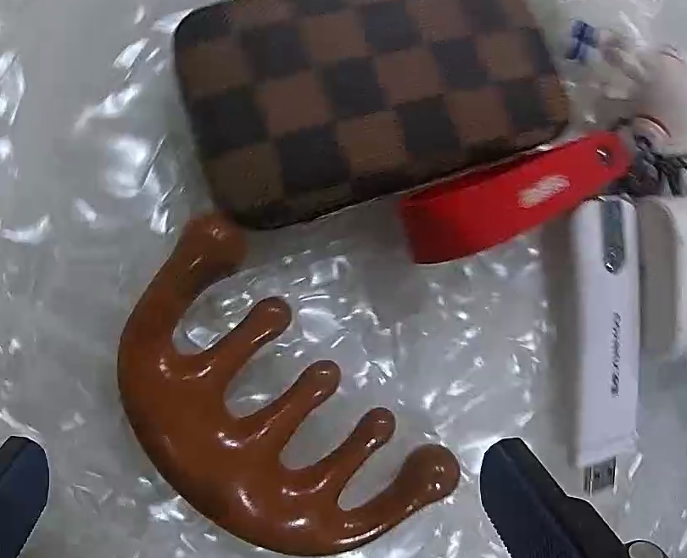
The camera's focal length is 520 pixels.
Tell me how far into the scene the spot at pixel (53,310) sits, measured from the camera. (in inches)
Around 4.9 inches.
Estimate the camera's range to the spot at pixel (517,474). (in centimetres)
The depth is 9.5 centimetres.
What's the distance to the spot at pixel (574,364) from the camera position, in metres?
Its depth is about 0.151 metres.
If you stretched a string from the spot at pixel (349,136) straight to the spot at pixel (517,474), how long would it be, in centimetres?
approx 8.4 centimetres
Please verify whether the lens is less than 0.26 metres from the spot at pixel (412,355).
Yes
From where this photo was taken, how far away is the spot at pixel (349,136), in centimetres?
12.2 centimetres.
